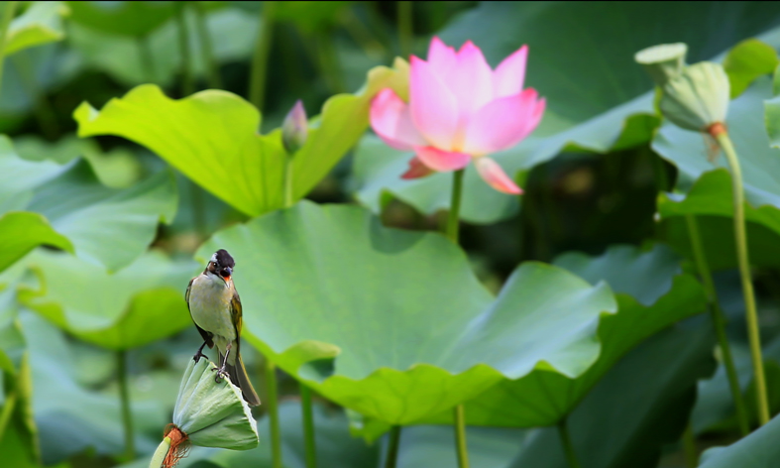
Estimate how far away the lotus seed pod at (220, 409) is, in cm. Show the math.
Edge pixels: (204, 358), (204, 447)
Real size: about 8.5 cm
Size in pixels = 447 - 358 = 89 px
Focal length: about 7840 px
Distance from the camera = focal length * real size / size in pixels = 7840 * 8.5 / 89 = 748.8 cm
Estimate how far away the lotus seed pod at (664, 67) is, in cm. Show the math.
Edge pixels: (634, 59), (685, 59)
Real size: about 5.9 cm
Size in pixels = 685 - 634 = 51 px
Distance from the camera = focal length * real size / size in pixels = 7840 * 5.9 / 51 = 907.0 cm
